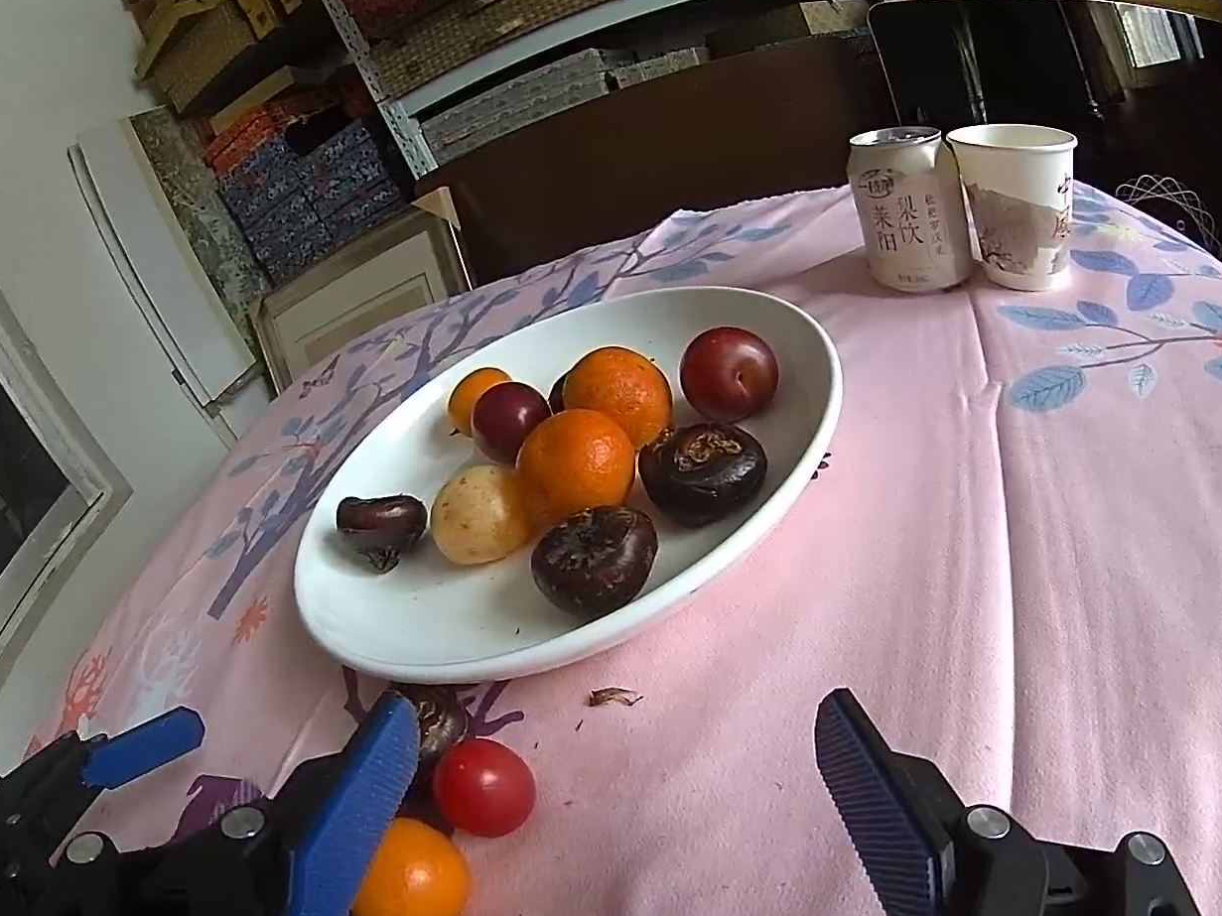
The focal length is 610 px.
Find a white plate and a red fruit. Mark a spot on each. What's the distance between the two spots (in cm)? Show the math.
White plate: pixel (430, 620), depth ≈ 23.3 cm
Red fruit: pixel (728, 369), depth ≈ 23.6 cm
Offset in the image plane ≈ 15.5 cm
Depth offset = 23.6 - 23.3 = 0.3 cm
Total distance = √(offset in the image plane² + depth offset²) = √(15.5² + 0.3²) = 15.5 cm
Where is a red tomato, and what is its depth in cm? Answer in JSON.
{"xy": [485, 790], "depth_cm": 15.2}
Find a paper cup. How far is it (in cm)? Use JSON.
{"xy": [1015, 172], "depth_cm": 21.1}
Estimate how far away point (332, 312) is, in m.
1.23
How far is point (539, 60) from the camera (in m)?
0.93
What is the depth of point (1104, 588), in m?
0.14
